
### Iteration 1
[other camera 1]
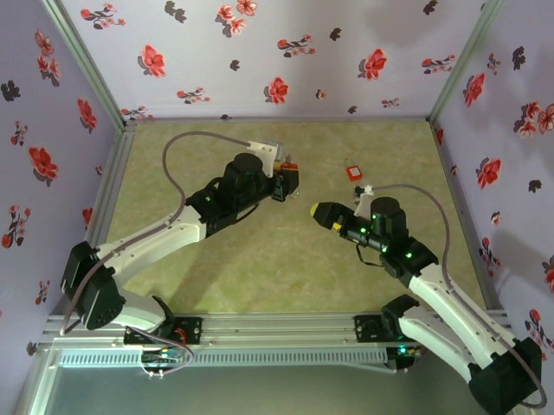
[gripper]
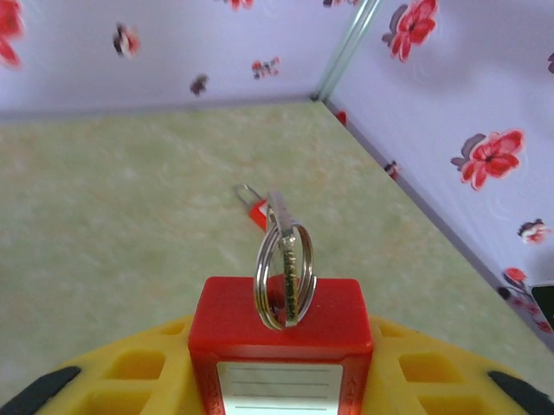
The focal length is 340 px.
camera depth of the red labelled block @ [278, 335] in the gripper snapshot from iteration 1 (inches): 2.8

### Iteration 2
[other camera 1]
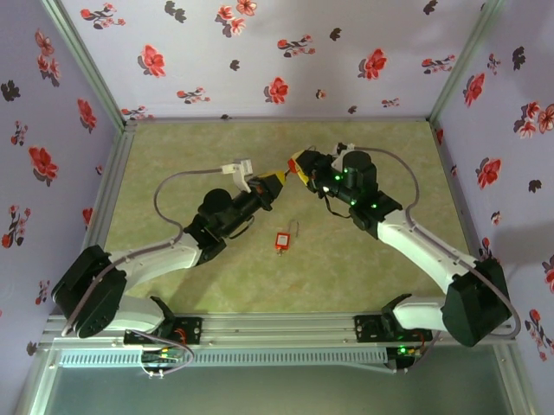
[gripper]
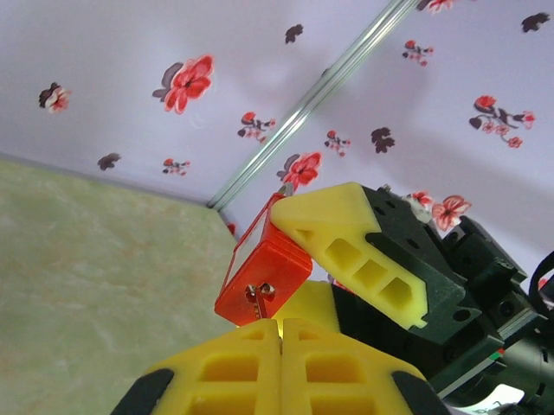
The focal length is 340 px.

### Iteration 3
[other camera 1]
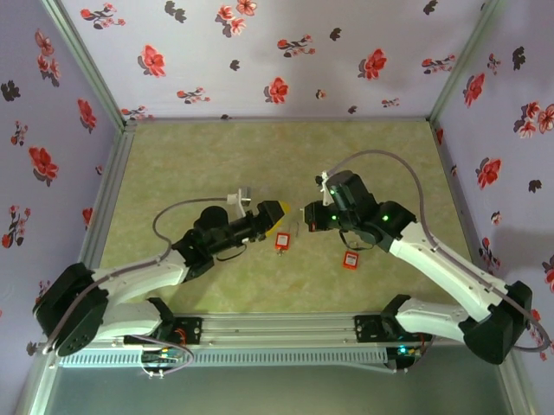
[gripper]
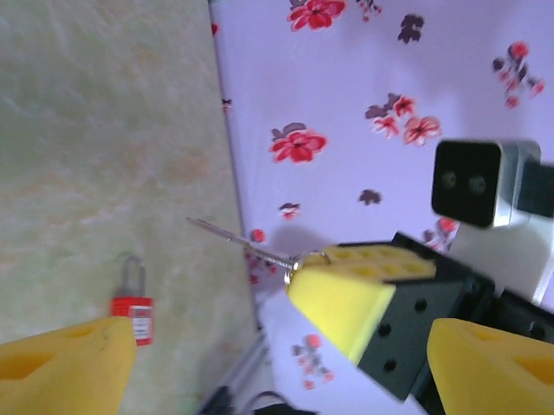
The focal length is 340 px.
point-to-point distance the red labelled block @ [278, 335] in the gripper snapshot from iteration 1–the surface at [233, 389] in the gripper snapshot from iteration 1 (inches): 0.7
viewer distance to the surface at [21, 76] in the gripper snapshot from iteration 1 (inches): 17.1
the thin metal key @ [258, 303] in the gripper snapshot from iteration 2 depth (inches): 4.8
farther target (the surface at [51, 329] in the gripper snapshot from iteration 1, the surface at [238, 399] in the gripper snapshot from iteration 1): surface at [51, 329] in the gripper snapshot from iteration 1
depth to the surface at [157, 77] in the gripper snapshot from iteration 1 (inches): 21.5
